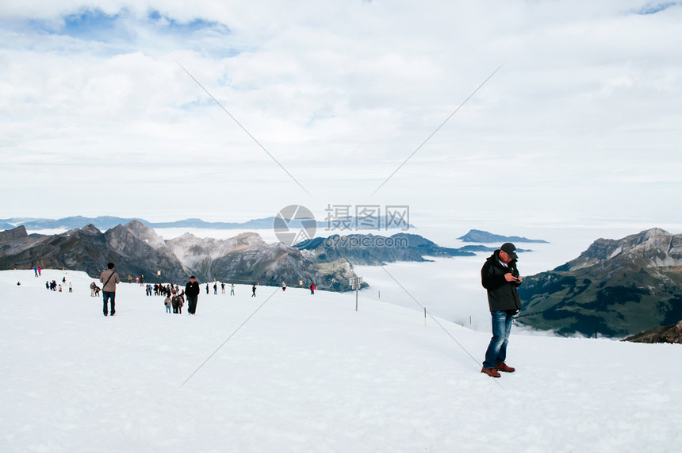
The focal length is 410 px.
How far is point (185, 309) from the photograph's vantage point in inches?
1125

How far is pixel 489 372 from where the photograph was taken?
31.6 feet

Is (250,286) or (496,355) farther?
(250,286)

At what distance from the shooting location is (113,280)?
1773 cm

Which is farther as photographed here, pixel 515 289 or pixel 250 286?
pixel 250 286

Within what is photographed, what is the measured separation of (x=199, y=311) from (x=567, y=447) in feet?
67.2

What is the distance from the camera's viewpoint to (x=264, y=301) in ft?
120

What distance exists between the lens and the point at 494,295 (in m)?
9.51

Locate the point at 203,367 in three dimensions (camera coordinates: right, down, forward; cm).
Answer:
(-353, 362, 1047)

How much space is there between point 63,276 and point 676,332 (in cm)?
9631

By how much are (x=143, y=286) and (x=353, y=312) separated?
126 feet

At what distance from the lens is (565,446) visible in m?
6.53

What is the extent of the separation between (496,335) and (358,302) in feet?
160

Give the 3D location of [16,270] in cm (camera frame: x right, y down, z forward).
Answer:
(-6310, 863, 7925)

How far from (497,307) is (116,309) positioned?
64.5 ft

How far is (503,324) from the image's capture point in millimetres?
9500

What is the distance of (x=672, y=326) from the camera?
2987 inches

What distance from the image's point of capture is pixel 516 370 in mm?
10234

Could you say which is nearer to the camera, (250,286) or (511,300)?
(511,300)

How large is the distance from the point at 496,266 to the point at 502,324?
1357 mm

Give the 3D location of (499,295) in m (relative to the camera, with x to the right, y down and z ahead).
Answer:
(3.67, 1.60, 9.45)
